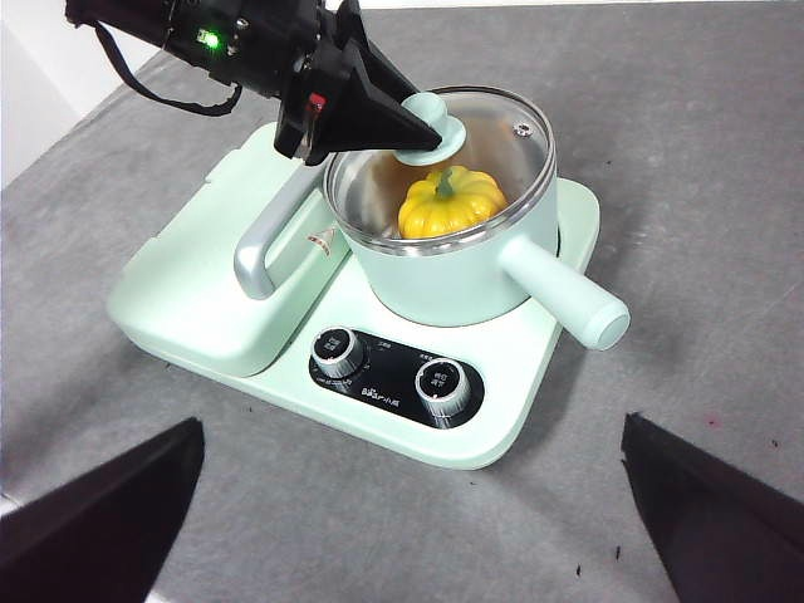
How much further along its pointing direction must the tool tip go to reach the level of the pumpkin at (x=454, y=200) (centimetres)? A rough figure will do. 29 centimetres
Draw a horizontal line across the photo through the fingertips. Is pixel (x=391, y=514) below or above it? below
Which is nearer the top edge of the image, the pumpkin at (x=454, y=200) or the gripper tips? the pumpkin at (x=454, y=200)
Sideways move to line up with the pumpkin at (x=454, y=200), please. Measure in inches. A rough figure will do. right 1 inch
